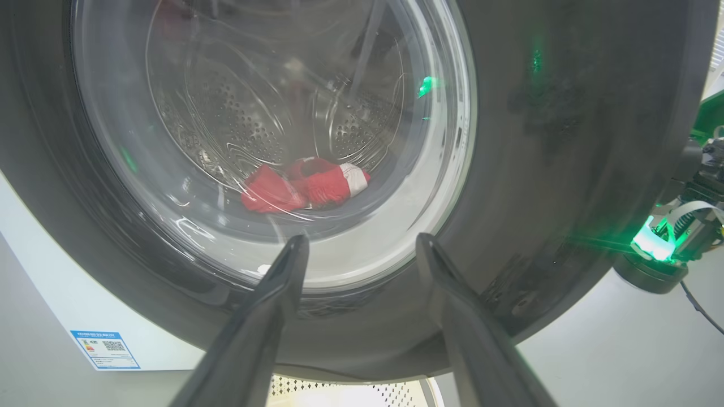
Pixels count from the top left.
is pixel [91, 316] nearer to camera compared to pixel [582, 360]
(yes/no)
Yes
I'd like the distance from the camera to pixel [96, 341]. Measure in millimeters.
370 mm
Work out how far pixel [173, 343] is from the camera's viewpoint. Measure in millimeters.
394 mm
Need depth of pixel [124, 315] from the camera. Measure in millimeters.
350 mm
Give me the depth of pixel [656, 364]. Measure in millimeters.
603 mm
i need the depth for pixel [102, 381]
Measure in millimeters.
418 mm
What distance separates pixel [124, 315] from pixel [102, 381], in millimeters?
190 mm
